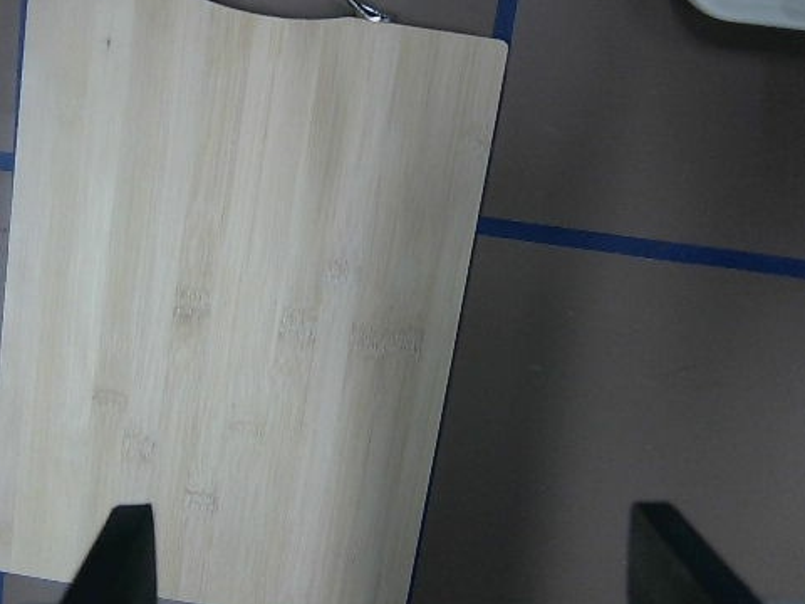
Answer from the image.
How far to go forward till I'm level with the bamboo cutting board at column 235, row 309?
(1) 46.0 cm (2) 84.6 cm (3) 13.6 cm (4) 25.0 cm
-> 4
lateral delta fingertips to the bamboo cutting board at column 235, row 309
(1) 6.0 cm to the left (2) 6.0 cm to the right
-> 1
